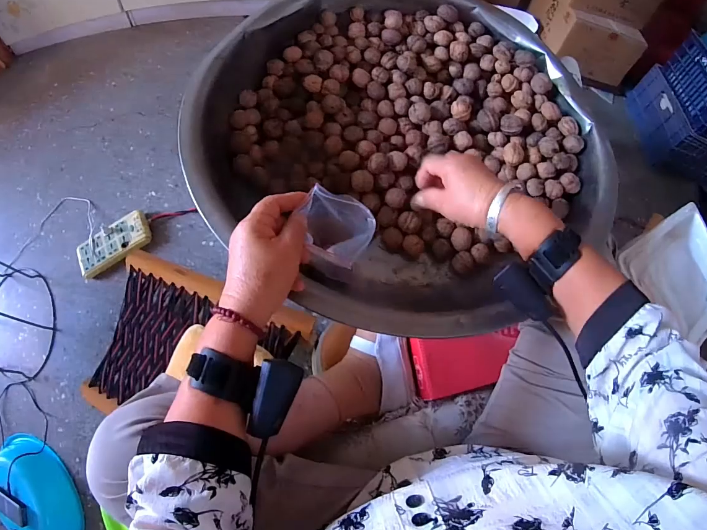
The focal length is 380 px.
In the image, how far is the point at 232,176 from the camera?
530 millimetres

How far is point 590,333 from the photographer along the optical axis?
323 millimetres

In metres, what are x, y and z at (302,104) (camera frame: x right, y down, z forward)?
(-0.088, -0.272, 0.606)

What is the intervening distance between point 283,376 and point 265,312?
0.057 meters

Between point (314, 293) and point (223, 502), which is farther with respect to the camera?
point (314, 293)

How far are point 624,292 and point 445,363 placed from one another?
0.943ft

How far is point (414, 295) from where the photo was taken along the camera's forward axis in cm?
57.0

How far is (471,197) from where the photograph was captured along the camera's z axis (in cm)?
36.9

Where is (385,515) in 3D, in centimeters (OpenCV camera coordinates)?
(2.4, 19.5, 25.0)

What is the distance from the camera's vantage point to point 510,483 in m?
0.238

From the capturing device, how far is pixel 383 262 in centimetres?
58.2

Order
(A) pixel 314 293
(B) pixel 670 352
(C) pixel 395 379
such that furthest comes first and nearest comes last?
(C) pixel 395 379, (A) pixel 314 293, (B) pixel 670 352

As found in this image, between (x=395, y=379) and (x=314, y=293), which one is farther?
(x=395, y=379)

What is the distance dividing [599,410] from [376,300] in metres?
0.348

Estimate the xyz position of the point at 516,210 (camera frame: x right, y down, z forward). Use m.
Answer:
(0.153, -0.051, 0.335)

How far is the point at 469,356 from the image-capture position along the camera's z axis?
1.760ft

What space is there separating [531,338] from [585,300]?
0.604 feet

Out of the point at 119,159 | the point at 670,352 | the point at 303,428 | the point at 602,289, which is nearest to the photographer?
the point at 670,352

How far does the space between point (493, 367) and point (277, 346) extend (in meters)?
0.327

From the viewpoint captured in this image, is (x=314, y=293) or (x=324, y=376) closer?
(x=314, y=293)

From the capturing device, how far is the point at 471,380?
0.525 m

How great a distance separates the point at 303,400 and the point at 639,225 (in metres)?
1.162

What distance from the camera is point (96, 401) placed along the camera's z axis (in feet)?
1.597
